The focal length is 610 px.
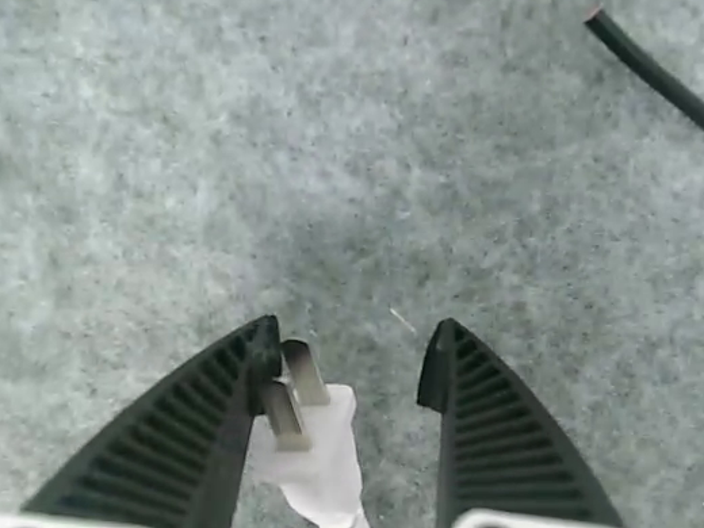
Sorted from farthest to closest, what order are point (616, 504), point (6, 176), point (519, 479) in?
point (616, 504), point (6, 176), point (519, 479)

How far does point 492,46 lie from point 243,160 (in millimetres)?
62

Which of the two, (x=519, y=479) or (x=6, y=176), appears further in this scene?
(x=6, y=176)

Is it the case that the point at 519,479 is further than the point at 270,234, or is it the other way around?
the point at 270,234

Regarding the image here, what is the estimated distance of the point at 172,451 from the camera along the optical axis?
0.092 m

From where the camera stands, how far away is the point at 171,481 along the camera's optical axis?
3.42 inches

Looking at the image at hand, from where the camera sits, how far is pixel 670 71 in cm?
14.5

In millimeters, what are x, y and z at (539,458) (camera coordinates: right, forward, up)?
(27, 93, -28)

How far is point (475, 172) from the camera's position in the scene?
0.466 ft

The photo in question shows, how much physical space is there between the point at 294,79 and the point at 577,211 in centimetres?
7.2

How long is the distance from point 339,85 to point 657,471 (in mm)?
117

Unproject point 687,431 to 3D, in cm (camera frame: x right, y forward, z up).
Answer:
(7.9, 15.3, -3.9)

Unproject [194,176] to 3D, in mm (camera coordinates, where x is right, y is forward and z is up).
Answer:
(-35, 134, 19)

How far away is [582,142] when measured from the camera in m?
0.144

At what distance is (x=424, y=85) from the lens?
0.139 meters

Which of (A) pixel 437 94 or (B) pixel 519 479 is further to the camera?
(A) pixel 437 94

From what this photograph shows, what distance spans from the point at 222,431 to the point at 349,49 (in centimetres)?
8.6

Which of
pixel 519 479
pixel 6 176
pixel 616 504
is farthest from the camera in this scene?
pixel 616 504

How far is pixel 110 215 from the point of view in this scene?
0.436 ft

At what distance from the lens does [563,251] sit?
0.479ft

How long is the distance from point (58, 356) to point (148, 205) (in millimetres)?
39

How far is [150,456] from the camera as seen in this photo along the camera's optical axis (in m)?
0.090
